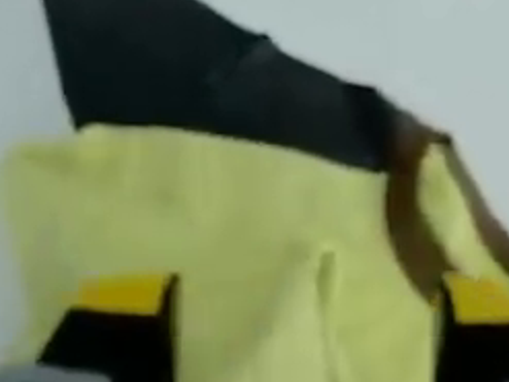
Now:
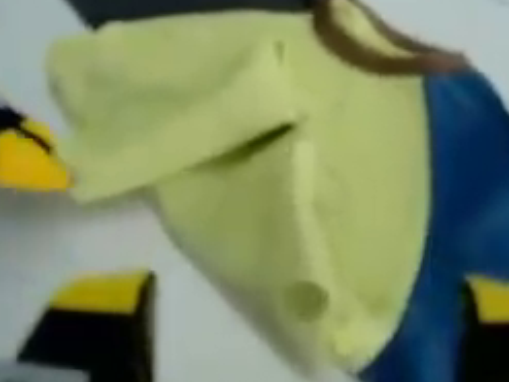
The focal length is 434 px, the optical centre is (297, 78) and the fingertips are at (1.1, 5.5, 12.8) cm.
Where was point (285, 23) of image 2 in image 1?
[343, 198]
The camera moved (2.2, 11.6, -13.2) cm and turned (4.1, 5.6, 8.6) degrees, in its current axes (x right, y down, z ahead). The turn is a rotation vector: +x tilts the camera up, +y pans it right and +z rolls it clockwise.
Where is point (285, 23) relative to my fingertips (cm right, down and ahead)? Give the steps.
Match in image 1: (343, 198)
Lens distortion: small
With the camera's turn undone = (343, 198) rotated by (-4.1, -5.6, -8.6) degrees = (321, 226)
Disparity in y = 226 - 23 = 203 px
Pixels from centre = 226 - 78 = 148 px
Depth = (focal length * move down - pixels from centre * move ahead) / disparity = (434 * 11.6 - 148 * (-13.2)) / 203 = (5034.4 - (-1953.6)) / 203 = 6988 / 203 = 34.4 cm
Right of the camera = (x - centre x) * depth / focal length = (285 - 297) * 34.4 / 434 = -1.0 cm
Down from the camera = (y - centre y) * depth / focal length = (23 - 78) * 34.4 / 434 = -4.4 cm
Offset = (right, down, depth) - fingertips = (-1.0, -4.4, 34.4) - (1.1, 5.5, 12.8) = (-2.1, -9.9, 21.6) cm
Between the fingers? no
